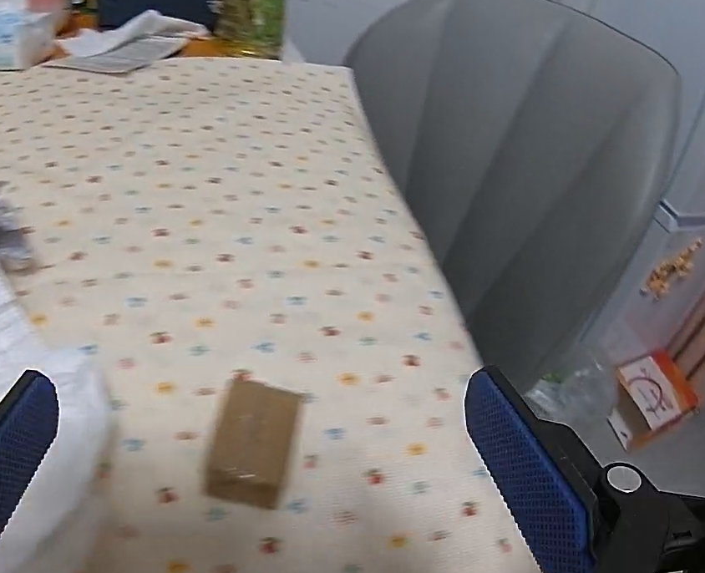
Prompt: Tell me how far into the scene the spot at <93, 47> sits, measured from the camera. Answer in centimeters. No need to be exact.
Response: About 53cm.

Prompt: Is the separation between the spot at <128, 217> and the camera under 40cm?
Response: yes

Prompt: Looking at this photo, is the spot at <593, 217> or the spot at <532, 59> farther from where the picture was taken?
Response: The spot at <532, 59> is deeper.

